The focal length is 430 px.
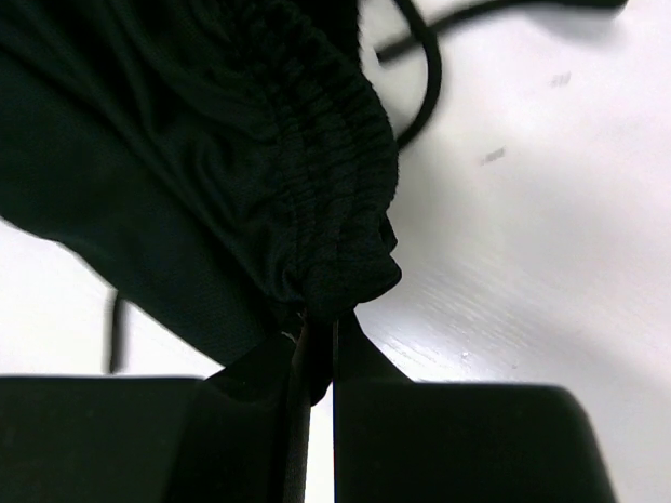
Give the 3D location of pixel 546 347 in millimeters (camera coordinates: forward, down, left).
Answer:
(182, 42, -92)

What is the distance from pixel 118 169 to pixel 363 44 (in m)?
0.11

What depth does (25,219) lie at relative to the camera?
7.50 inches

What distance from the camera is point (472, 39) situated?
0.16 meters

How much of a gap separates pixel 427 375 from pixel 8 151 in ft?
0.69

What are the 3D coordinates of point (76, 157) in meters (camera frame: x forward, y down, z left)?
(0.182, -0.040, 0.111)

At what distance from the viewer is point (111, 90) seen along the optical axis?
17.5cm

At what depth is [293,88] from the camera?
16.0 centimetres

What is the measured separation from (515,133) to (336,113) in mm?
71

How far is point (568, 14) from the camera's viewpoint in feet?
0.50

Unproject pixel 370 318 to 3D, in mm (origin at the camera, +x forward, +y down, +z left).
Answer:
(190, 30, -15)

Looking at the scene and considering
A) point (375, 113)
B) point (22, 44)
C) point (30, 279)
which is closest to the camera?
point (375, 113)

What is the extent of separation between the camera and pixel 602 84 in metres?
0.16

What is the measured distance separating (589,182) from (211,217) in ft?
0.49

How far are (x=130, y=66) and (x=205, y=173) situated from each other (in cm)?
5.3

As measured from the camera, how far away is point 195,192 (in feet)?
0.56

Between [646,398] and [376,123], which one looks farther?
[646,398]

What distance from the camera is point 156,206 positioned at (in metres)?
0.18

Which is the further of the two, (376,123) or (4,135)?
(4,135)

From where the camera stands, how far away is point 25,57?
6.98 inches

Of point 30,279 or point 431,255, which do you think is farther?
point 30,279

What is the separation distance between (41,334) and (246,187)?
0.14m

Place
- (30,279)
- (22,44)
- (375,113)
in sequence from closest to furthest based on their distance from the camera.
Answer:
(375,113) → (22,44) → (30,279)
